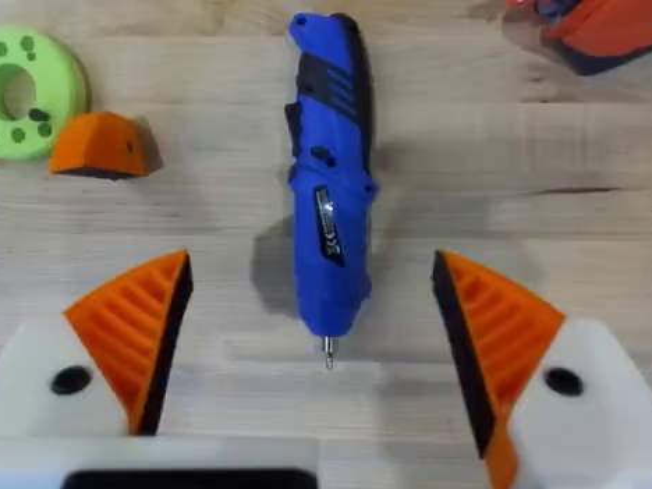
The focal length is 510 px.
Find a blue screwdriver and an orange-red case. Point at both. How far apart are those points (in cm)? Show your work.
Blue screwdriver: pixel (330, 166), depth ≈ 31.2 cm
Orange-red case: pixel (619, 32), depth ≈ 28.5 cm
Offset across the image ≈ 17.5 cm
Depth offset = 31.2 - 28.5 = 2.7 cm
Straight-line distance = sqrt(offset across the image^2 + depth offset^2) = sqrt(17.5^2 + 2.7^2) = 17.7 cm
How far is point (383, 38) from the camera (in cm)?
34.1
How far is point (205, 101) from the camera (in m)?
0.351
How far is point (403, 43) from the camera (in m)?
0.340
